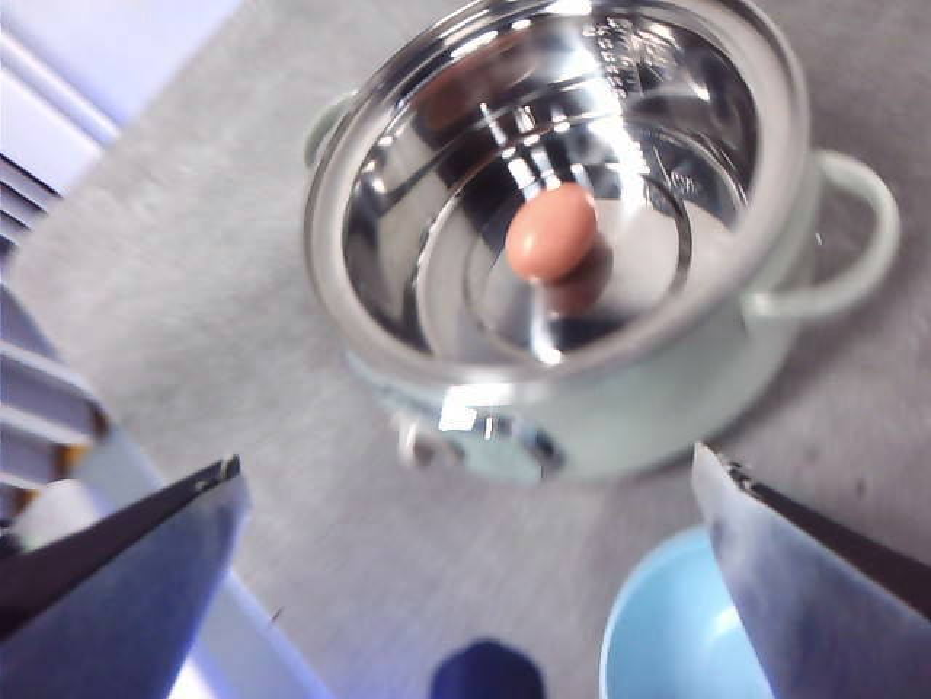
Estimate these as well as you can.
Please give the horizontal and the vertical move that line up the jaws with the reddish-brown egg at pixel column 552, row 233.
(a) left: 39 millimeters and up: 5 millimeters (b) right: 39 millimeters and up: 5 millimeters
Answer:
(b)
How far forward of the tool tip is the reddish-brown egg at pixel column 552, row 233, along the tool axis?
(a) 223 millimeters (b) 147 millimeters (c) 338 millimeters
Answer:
(a)
